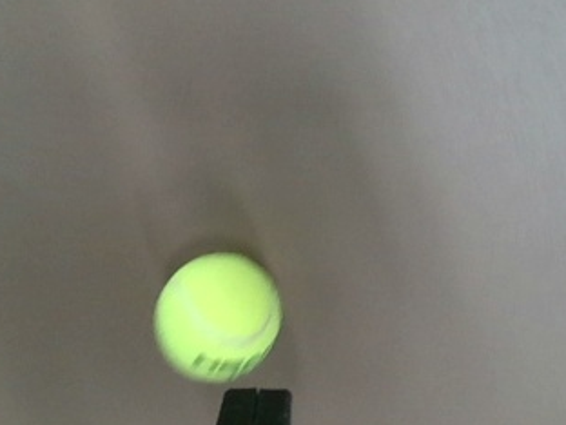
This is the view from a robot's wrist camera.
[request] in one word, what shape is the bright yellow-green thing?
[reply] round
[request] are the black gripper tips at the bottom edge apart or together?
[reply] together, pretty much closed
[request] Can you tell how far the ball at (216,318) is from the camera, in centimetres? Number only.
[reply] 34.8
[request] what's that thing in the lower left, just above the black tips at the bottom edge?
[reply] it's a yellow-green tennis ball.
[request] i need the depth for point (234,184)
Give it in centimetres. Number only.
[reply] 39.9
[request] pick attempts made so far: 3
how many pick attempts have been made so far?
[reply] 3 pick attempts have been made so far.
